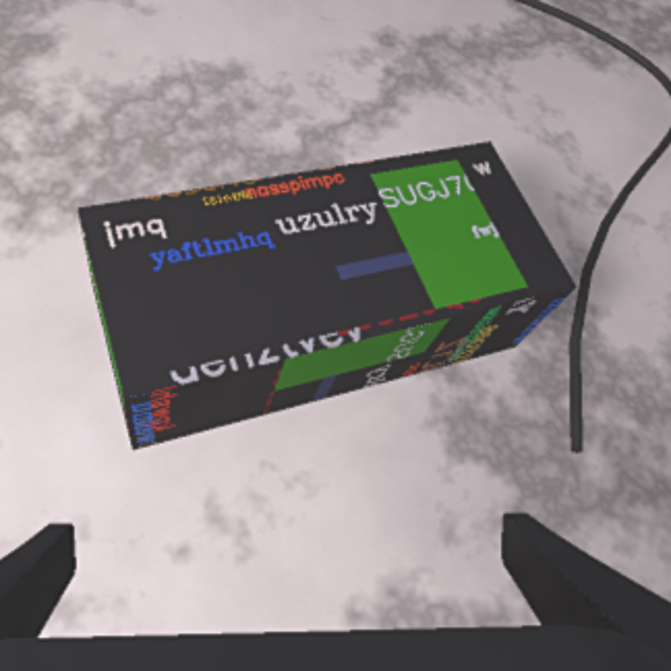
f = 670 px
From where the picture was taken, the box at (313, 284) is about 10 inches away.
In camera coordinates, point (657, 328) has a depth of 15 inches.
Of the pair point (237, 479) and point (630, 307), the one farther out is point (630, 307).
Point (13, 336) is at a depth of 12 inches.
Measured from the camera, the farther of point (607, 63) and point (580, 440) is point (607, 63).
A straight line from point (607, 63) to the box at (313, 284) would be 13 inches long.
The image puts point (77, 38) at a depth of 15 inches.
